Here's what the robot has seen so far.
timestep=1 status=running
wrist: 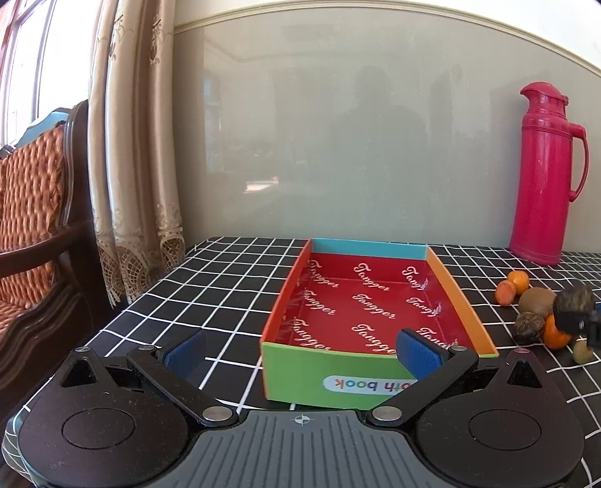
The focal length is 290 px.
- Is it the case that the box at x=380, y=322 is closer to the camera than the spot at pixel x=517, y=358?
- no
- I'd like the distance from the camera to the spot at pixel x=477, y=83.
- ~478 millimetres
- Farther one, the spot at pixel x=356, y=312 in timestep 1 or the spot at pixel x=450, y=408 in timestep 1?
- the spot at pixel x=356, y=312 in timestep 1
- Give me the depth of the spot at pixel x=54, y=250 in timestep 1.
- ~455 millimetres
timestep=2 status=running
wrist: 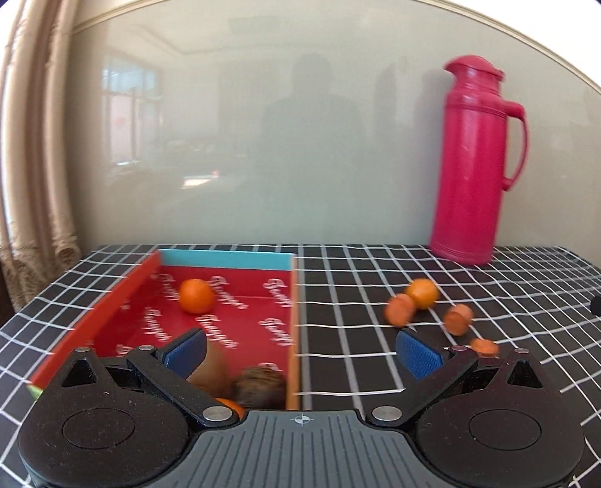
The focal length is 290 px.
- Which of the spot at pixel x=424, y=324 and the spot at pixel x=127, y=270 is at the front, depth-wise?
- the spot at pixel x=424, y=324
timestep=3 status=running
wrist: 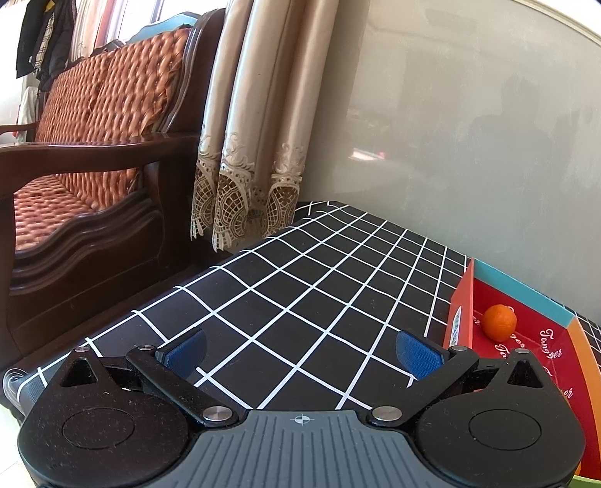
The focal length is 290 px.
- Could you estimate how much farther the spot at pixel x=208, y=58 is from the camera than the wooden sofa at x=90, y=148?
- ~161 millimetres
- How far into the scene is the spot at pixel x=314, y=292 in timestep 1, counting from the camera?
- ~370 millimetres
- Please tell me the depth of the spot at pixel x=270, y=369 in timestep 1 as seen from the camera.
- ~183 millimetres
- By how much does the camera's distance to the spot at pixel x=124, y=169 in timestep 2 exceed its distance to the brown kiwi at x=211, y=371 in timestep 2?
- ~341 millimetres
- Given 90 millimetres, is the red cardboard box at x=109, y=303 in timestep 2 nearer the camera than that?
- no
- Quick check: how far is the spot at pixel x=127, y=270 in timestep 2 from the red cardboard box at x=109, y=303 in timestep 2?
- ~211 millimetres
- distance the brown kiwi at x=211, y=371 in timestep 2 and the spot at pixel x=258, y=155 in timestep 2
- ~427 millimetres
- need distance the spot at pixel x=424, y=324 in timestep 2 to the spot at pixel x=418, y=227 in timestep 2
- ~317 millimetres
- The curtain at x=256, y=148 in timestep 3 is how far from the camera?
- ~509 millimetres
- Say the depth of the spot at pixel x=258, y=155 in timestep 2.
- ~518 millimetres
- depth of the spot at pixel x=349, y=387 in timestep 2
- ~211 millimetres
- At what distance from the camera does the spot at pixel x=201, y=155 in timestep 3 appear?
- ~505 millimetres
